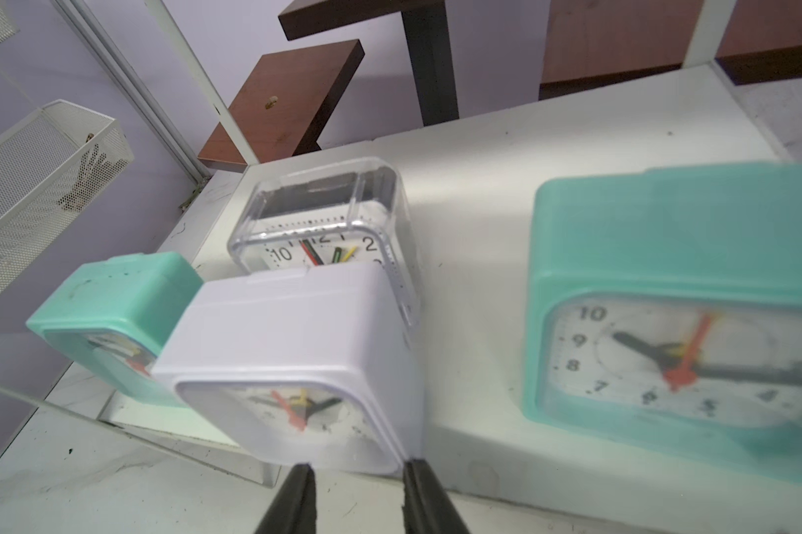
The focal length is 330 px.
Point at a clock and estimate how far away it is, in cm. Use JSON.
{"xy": [683, 287], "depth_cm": 5.4}
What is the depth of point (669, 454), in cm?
8.8
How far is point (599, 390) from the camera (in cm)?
8.5
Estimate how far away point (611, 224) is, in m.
0.063
